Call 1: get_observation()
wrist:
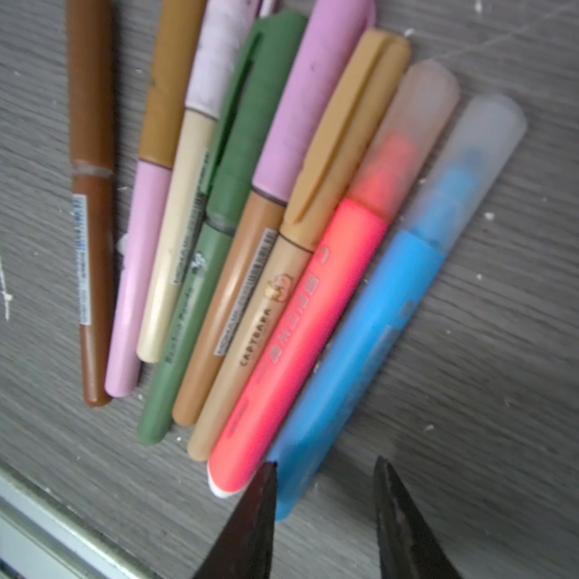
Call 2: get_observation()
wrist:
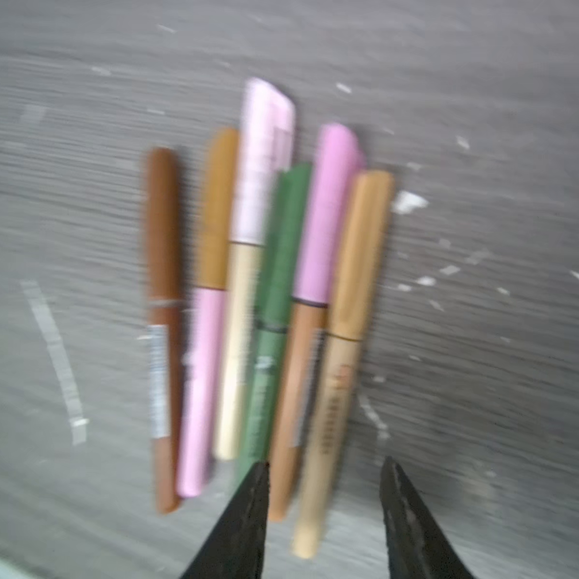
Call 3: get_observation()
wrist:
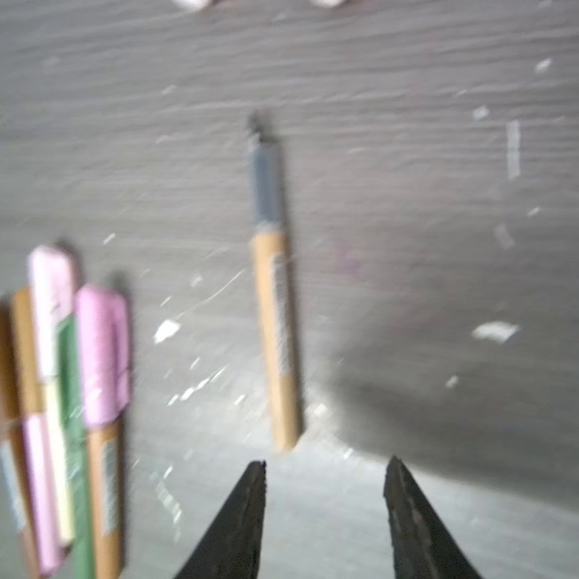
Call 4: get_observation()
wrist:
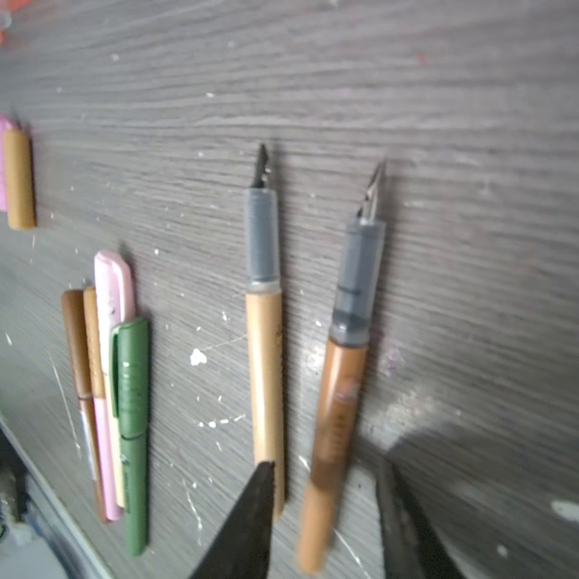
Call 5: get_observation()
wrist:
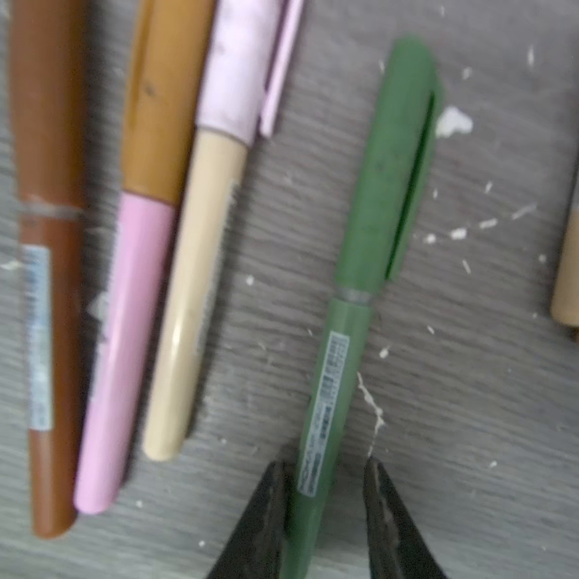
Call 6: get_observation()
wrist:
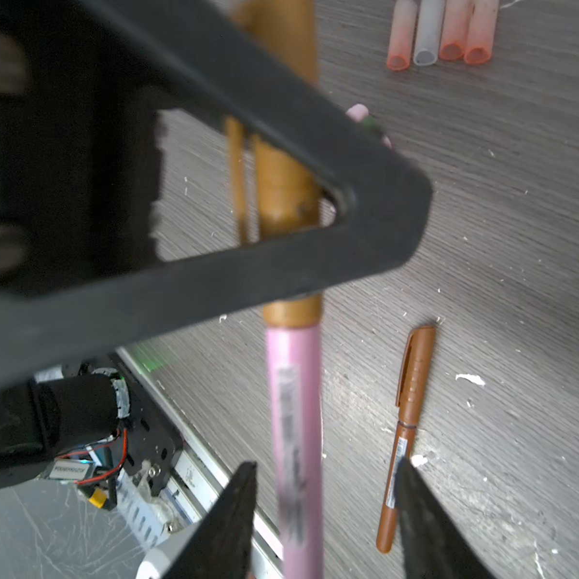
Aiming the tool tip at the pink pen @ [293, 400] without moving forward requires 0.6 centimetres left and 3.9 centimetres up.
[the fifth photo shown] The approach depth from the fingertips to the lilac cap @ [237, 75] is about 2.6 centimetres.
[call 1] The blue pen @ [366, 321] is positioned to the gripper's right.
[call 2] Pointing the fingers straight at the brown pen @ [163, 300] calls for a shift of 6.6 centimetres left and 2.5 centimetres up.
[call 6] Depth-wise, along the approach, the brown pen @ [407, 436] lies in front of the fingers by 7.7 centimetres.
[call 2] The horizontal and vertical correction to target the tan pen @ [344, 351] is 0.7 centimetres right and 1.8 centimetres up.
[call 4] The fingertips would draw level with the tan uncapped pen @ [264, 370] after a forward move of 2.3 centimetres.
